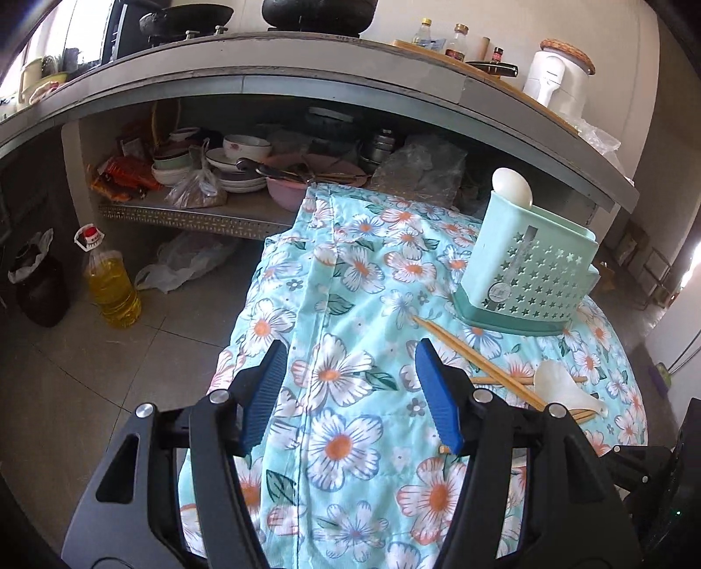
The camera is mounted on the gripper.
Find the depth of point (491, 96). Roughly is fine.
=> The camera is 32 cm from point (491, 96).
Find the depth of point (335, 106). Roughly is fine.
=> The camera is 71 cm from point (335, 106).
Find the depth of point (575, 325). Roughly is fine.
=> The camera is 30 cm from point (575, 325).
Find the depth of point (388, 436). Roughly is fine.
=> The camera is 17 cm from point (388, 436).
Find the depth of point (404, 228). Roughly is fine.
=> The camera is 38 cm from point (404, 228).
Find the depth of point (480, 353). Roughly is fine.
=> The camera is 25 cm from point (480, 353).
